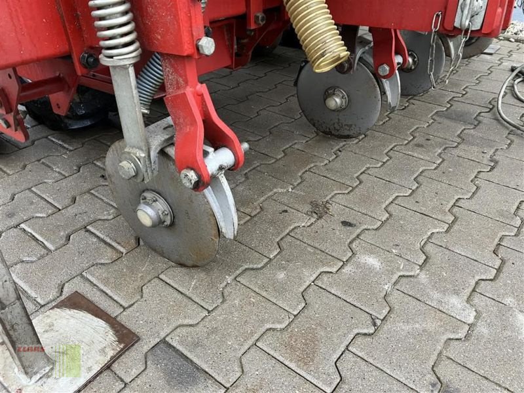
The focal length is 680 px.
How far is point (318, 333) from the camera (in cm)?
108.9
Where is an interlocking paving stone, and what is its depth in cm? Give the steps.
Position in the image: (228, 331)
Edges: (190, 359), (269, 301)
Size in pixels = √((269 - 190)² + (359 - 301)²) = 98 px
Real size ≈ 15.5 cm
Depth = focal length · real size / size in pixels = 680 · 15.5 / 98 = 107.6 cm
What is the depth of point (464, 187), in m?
1.45
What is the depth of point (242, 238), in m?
1.28
